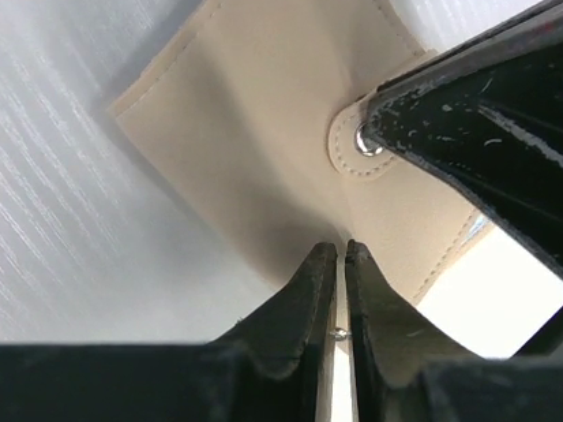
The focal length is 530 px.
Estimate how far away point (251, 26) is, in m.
0.137
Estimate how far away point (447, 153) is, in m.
0.125
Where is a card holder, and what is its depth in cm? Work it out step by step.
Location: (261, 92)
Opposite edges: (220, 233), (415, 38)
Size in the image = √((415 - 220)² + (233 - 38)²) = 276 px
Actual size ≈ 8.0 cm
Distance = focal length × actual size / size in the image = 530 × 8.0 / 276 = 15.4 cm
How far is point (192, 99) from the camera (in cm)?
13.4
